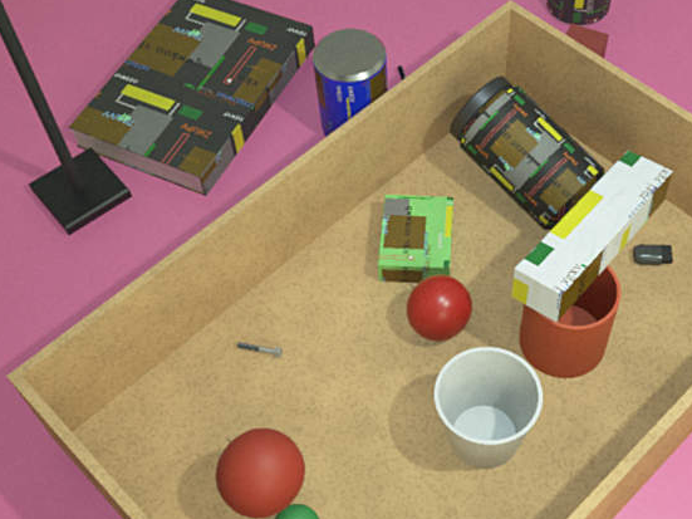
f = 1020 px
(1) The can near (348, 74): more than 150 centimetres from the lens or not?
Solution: No
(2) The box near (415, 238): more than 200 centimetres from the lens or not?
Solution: No
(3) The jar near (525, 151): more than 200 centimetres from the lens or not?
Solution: No
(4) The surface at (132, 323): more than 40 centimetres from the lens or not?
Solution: Yes
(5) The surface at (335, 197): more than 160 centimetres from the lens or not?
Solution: No
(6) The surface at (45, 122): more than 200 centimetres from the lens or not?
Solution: No
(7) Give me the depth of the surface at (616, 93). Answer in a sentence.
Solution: In camera coordinates, the surface at (616, 93) has a depth of 97.8 centimetres.
